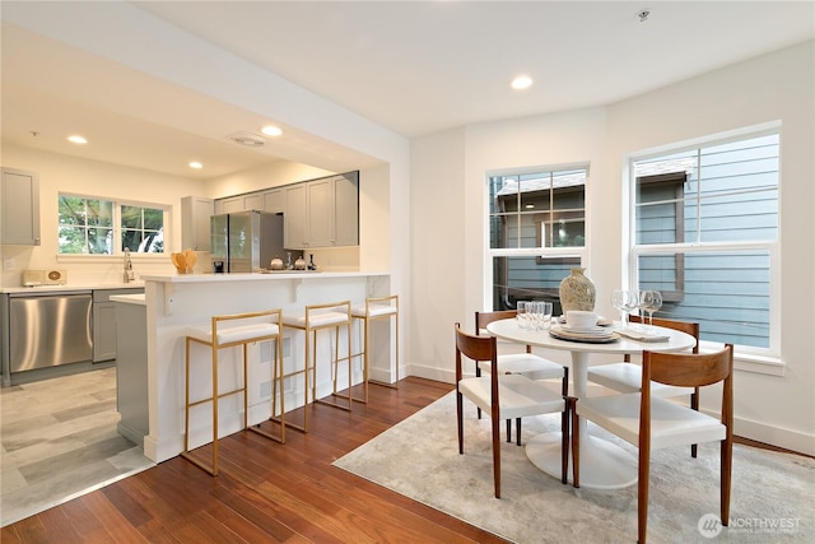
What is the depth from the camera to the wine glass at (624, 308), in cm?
231.2
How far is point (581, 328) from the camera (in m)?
2.088
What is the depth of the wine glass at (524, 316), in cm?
239.5
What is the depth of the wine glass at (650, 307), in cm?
223.8
